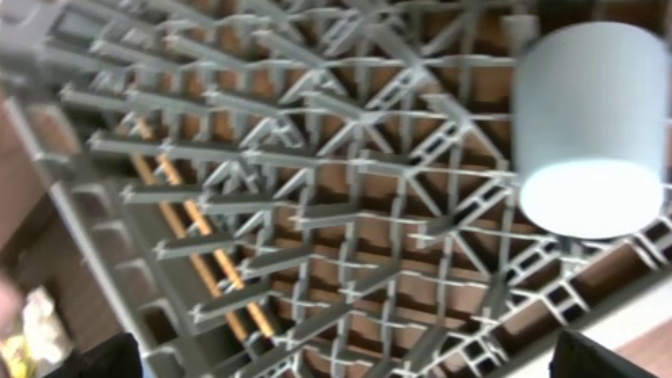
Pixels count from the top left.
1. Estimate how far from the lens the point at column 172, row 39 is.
31.8 cm.
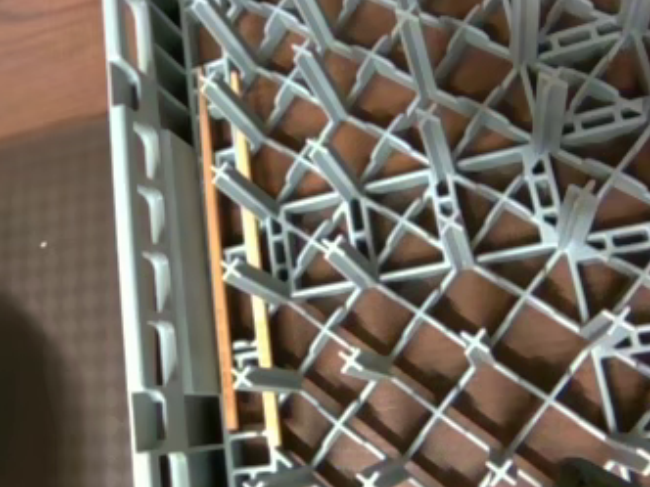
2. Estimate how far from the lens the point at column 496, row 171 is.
37.2 cm.
